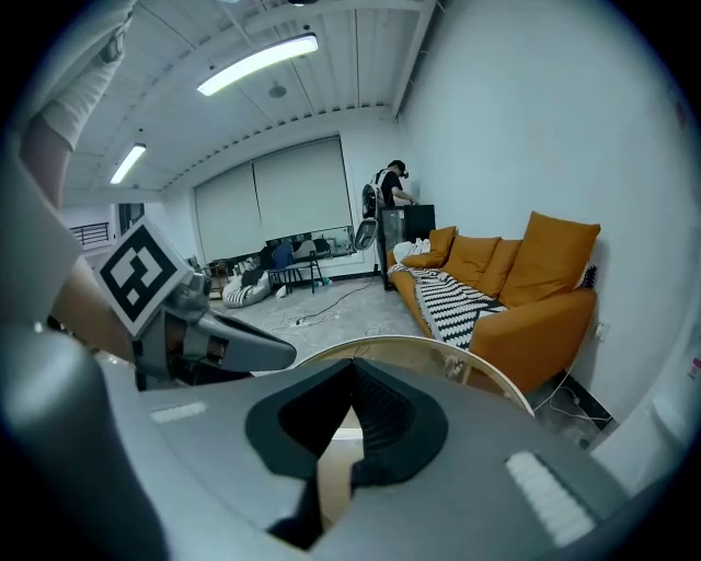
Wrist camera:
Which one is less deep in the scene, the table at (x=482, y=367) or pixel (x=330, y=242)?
the table at (x=482, y=367)

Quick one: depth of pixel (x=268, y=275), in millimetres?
2611 mm

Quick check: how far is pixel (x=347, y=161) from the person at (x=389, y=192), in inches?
42.6 in

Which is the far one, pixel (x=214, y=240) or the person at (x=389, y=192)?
pixel (x=214, y=240)

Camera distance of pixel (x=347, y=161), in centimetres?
229.2 cm

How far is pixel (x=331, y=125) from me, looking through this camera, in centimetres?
210.2 cm

